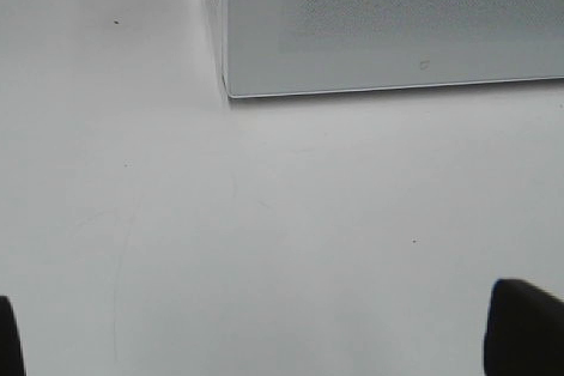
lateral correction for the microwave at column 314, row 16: Right.
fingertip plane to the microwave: 39.2 cm.
